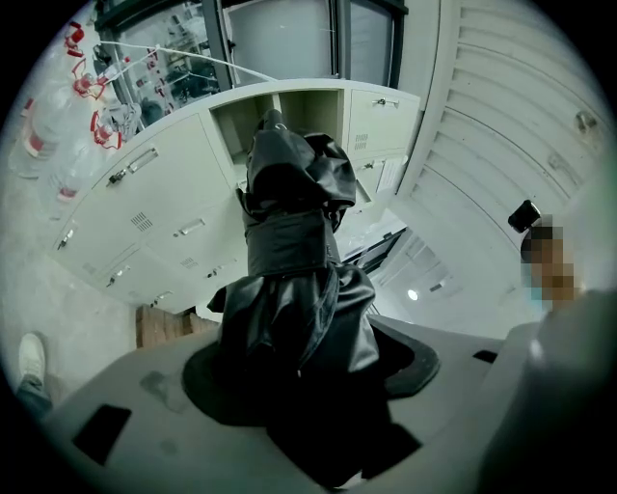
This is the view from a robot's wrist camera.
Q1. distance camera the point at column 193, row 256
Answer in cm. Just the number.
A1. 52.7

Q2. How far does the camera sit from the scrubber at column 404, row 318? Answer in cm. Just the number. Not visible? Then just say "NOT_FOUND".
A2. NOT_FOUND

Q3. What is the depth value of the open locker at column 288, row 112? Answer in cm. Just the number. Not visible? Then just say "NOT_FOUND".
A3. 60.1

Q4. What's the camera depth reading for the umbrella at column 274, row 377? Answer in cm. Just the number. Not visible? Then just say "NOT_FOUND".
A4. NOT_FOUND

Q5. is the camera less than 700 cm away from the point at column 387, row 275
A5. Yes.

